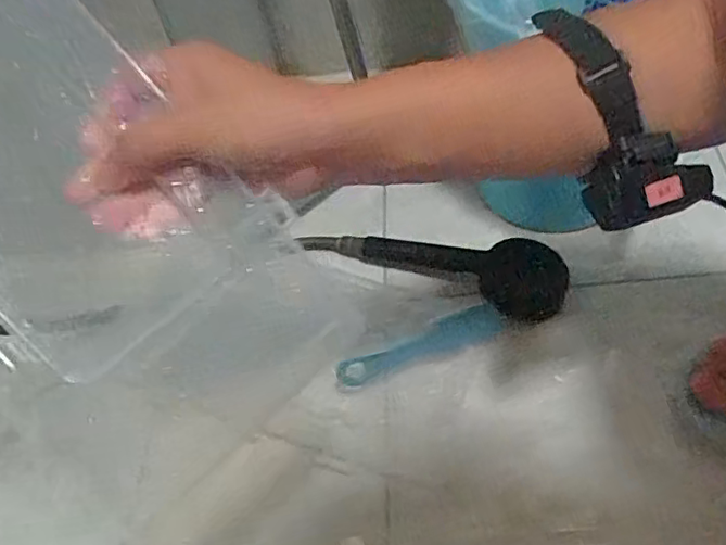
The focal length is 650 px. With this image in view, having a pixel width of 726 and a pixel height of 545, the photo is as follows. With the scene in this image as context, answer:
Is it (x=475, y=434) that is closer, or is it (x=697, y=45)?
(x=697, y=45)

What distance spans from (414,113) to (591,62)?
0.102m

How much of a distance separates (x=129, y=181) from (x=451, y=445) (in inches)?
14.07

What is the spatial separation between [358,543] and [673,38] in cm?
39.5

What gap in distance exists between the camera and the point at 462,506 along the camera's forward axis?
0.548 metres

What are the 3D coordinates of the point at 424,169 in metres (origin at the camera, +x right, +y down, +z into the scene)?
(0.036, -0.059, 0.374)

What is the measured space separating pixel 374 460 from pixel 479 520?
102 millimetres

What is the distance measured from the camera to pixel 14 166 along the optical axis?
1.702ft

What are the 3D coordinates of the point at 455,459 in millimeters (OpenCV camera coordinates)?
(82, 164, 567)

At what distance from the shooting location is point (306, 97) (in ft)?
1.142

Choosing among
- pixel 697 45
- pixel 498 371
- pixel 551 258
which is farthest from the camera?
pixel 551 258

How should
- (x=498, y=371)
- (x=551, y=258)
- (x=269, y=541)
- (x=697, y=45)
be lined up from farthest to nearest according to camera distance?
(x=551, y=258) > (x=498, y=371) > (x=269, y=541) > (x=697, y=45)

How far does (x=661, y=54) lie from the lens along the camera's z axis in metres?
0.337

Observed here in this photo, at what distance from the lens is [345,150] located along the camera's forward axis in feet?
1.201

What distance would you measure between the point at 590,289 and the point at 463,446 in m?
0.220

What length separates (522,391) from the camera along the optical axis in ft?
1.947

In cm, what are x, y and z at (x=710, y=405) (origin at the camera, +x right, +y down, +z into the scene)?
(29.3, 11.3, 52.0)

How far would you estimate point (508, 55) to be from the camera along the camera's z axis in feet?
1.177

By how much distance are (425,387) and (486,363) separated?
0.209 feet

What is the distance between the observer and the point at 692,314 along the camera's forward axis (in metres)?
0.609

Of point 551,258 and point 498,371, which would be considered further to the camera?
point 551,258

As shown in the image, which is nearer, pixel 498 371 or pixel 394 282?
pixel 498 371

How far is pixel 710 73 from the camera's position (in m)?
0.335
